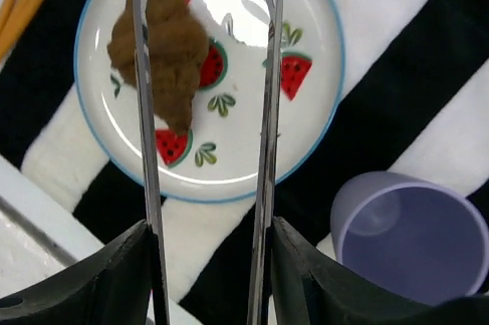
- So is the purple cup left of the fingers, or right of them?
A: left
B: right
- B
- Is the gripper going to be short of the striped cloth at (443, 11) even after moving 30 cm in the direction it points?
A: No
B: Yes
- A
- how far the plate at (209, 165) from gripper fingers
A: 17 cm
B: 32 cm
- A
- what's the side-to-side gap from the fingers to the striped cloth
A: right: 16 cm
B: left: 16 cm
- A
